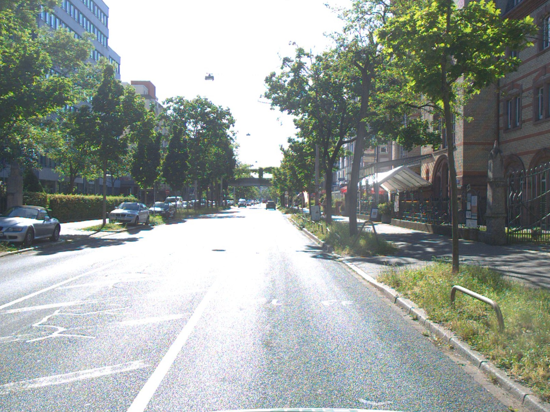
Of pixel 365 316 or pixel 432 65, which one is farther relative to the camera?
pixel 432 65

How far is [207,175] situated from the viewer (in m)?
77.8

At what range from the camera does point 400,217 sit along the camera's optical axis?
30.2 metres

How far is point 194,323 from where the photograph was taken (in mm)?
6870

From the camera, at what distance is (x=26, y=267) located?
44.7ft

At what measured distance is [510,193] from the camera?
17.1 m

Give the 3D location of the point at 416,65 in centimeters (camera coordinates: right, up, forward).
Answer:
(261, 247, 1017)

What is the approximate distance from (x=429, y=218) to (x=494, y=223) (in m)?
7.56

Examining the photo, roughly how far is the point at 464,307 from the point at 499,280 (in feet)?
6.63

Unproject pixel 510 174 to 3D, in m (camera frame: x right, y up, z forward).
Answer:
(7.32, 0.93, 17.11)

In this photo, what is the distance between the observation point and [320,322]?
7.16 m

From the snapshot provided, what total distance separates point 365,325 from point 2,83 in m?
14.7

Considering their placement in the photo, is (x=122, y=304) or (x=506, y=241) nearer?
(x=122, y=304)

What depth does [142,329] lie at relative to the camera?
6746mm

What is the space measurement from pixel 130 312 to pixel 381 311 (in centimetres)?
356

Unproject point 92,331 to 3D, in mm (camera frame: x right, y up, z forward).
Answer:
(-2142, -1403, 6570)

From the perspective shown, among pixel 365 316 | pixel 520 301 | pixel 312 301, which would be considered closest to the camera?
pixel 520 301

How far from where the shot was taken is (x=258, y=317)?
7.44m

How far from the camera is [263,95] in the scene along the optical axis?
2912 centimetres

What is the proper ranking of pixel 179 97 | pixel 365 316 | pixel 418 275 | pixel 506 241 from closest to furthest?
pixel 365 316 < pixel 418 275 < pixel 506 241 < pixel 179 97

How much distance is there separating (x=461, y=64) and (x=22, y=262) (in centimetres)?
1205

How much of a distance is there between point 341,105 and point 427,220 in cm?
652

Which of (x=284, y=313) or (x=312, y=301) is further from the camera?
(x=312, y=301)
